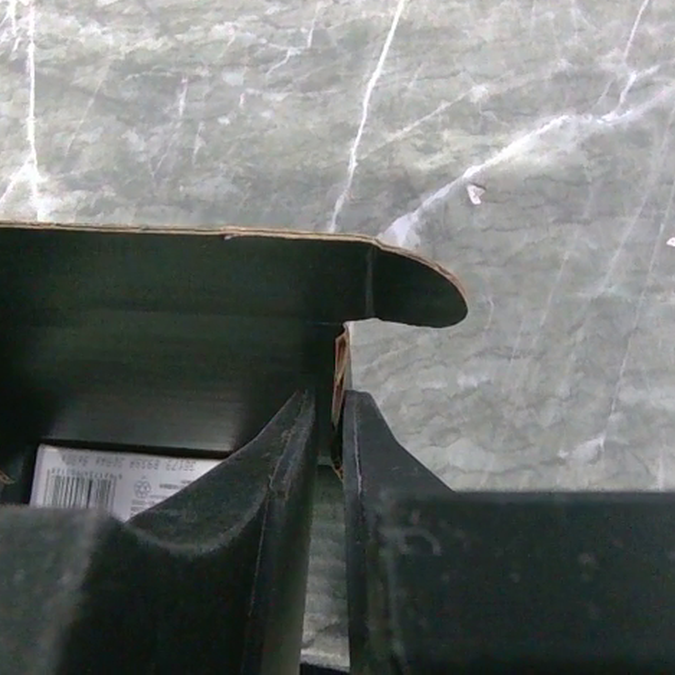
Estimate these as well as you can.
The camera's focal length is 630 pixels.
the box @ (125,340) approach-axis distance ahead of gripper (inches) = 0.4
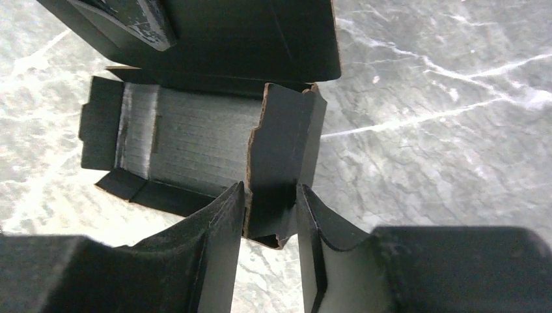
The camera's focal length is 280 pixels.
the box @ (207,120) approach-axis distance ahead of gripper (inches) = 2.7
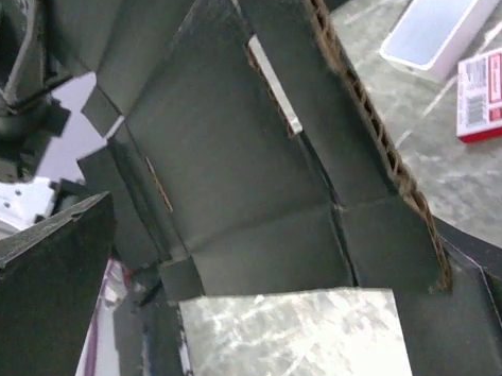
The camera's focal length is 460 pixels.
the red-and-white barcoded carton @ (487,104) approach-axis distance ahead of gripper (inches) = 6.1
